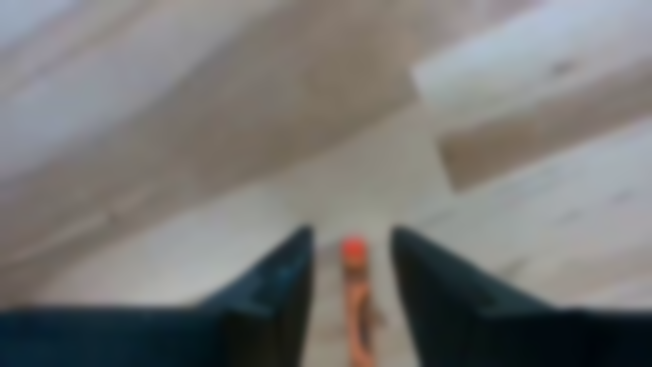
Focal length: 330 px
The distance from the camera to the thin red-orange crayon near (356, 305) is 12.2cm.
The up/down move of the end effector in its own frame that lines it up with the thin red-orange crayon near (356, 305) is 2.7cm down.
